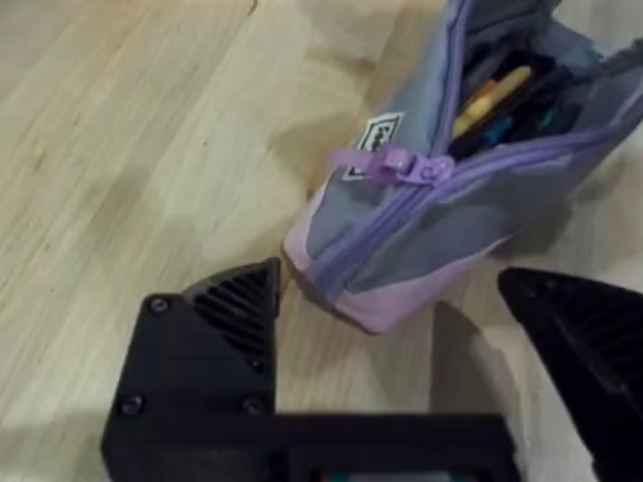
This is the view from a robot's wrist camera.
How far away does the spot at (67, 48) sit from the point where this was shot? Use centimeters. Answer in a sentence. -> In camera coordinates, the spot at (67, 48) has a depth of 27.9 centimeters.
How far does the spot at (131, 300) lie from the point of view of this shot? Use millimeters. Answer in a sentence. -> The depth of the spot at (131, 300) is 229 millimeters.
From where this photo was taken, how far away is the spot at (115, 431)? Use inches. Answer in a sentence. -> The range from the camera to the spot at (115, 431) is 4.6 inches.
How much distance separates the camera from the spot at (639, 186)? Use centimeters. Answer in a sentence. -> From the lens, the spot at (639, 186) is about 33.6 centimeters away.
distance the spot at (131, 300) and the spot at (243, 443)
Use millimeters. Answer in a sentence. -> The actual distance between the spot at (131, 300) and the spot at (243, 443) is close to 147 millimeters.
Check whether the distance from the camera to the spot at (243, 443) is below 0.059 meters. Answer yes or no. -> no
